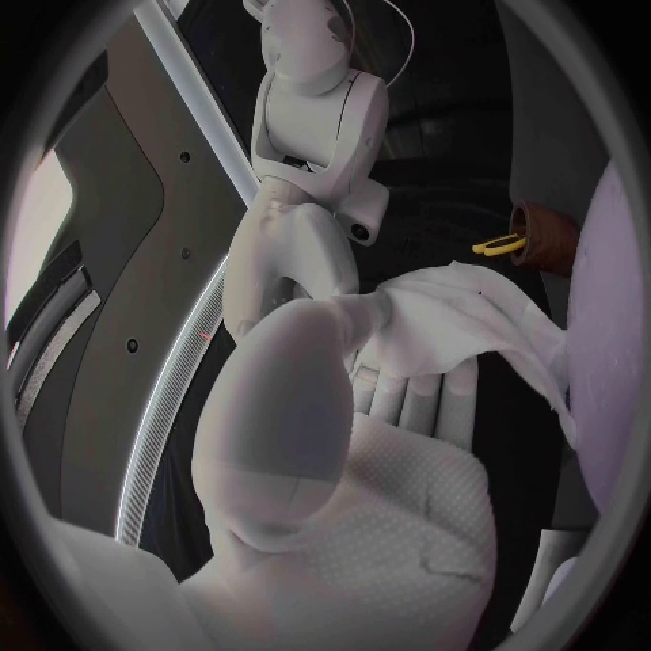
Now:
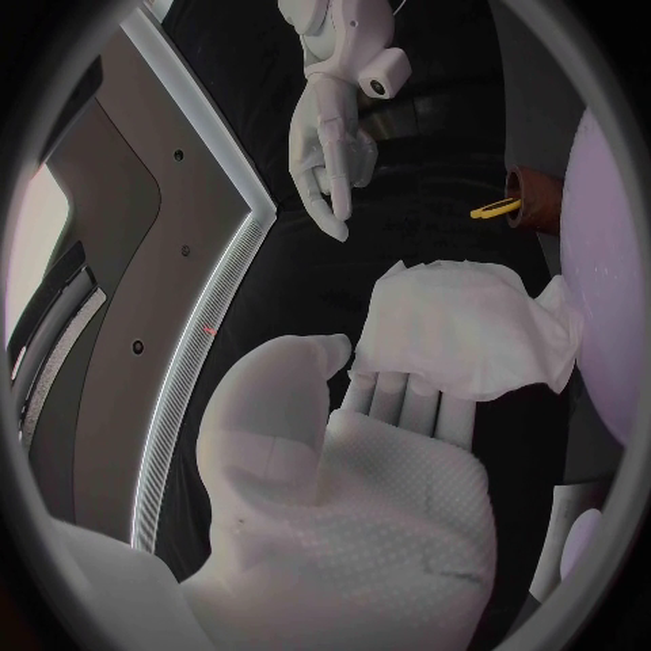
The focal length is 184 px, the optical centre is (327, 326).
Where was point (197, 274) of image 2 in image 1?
[196, 279]
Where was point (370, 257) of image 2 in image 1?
[369, 278]
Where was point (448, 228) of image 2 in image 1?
[449, 254]
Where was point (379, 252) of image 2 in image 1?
[378, 274]
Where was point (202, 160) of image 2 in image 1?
[208, 165]
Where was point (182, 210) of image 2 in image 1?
[185, 214]
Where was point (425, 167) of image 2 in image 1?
[428, 190]
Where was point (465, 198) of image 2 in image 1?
[467, 224]
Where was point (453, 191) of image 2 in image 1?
[455, 216]
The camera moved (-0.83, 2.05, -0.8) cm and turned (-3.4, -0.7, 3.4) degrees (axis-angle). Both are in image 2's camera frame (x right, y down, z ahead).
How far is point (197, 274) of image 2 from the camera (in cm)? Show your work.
Match in image 1: (196, 279)
Lens distortion: too large to triangulate
Estimated depth: about 108.0 cm
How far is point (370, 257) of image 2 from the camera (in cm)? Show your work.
Match in image 1: (369, 278)
Lens distortion: too large to triangulate
Estimated depth: about 80.6 cm
